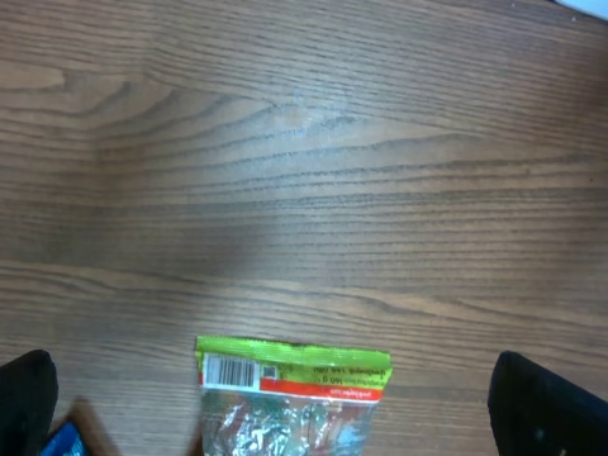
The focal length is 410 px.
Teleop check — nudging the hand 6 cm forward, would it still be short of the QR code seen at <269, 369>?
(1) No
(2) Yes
2
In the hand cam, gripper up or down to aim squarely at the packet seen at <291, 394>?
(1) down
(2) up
1
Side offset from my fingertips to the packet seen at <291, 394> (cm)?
right: 1.8 cm
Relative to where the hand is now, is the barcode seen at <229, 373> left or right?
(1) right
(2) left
2
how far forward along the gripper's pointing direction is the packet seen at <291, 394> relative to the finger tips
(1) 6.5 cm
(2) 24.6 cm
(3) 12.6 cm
3
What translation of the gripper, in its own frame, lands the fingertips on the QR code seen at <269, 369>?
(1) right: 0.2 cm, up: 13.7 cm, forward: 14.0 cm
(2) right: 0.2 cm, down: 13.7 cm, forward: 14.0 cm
2
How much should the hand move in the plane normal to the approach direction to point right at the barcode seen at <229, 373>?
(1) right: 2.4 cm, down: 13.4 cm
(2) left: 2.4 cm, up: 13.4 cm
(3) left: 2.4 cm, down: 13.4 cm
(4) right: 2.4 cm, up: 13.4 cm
3
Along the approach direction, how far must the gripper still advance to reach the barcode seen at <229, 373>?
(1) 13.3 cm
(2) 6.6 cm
1
